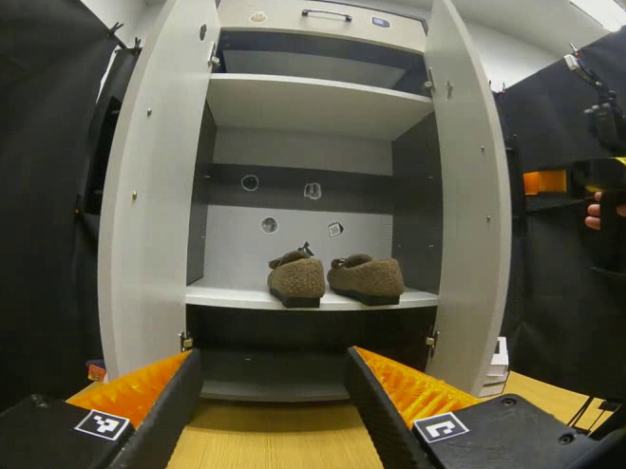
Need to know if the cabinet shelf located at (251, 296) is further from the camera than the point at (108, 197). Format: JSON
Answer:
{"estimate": true}
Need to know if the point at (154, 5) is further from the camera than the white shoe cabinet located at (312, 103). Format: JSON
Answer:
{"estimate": true}
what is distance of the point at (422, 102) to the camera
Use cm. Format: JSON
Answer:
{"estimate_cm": 52.9}
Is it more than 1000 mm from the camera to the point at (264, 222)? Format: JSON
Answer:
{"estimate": false}
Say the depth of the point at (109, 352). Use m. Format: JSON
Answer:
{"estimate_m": 0.199}
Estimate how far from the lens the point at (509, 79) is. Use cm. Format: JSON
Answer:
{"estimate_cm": 153.4}
